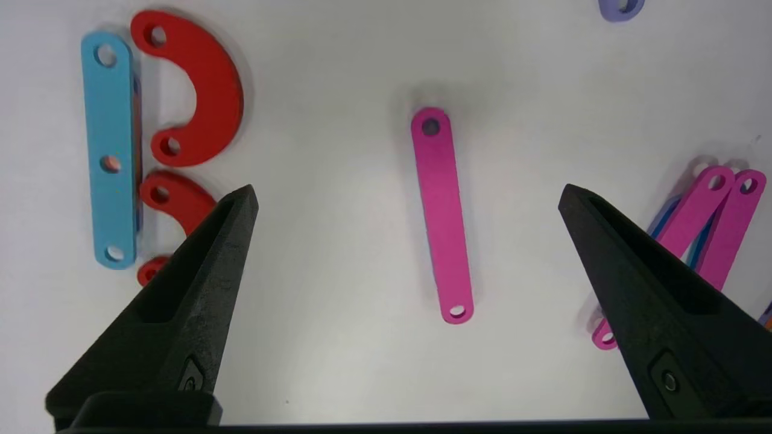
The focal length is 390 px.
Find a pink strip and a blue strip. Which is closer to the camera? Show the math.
Pink strip: at (430, 128), depth ≈ 19.9 cm
Blue strip: at (108, 80), depth ≈ 17.6 cm
Comparison: 17.6 < 19.9
Answer: blue strip
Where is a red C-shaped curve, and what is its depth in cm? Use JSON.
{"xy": [191, 49], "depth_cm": 17.7}
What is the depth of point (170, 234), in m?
0.216
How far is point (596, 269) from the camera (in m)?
0.102
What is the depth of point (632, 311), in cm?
8.7
